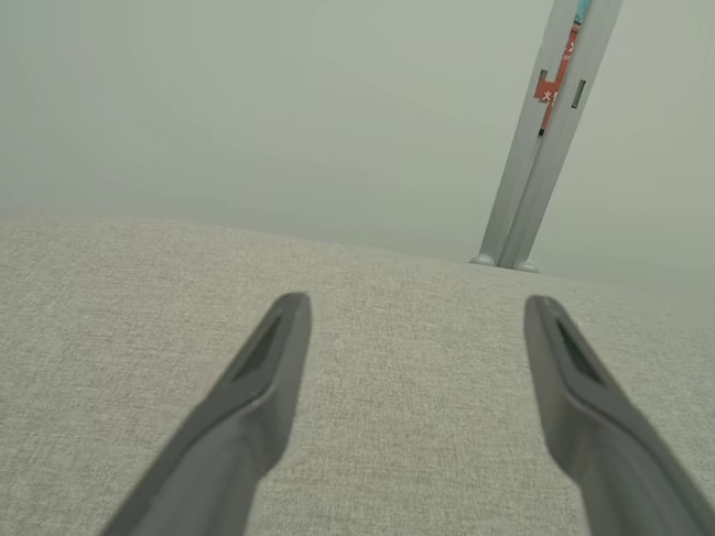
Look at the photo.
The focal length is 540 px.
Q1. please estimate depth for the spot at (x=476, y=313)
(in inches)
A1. about 14.7 in

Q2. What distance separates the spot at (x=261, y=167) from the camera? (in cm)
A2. about 72.6 cm

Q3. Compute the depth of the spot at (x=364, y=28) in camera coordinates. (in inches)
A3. about 25.2 in

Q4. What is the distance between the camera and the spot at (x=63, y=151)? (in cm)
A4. about 72.6 cm

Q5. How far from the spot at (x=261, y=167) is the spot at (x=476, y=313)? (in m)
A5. about 0.441 m

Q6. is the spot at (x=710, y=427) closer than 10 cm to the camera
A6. no

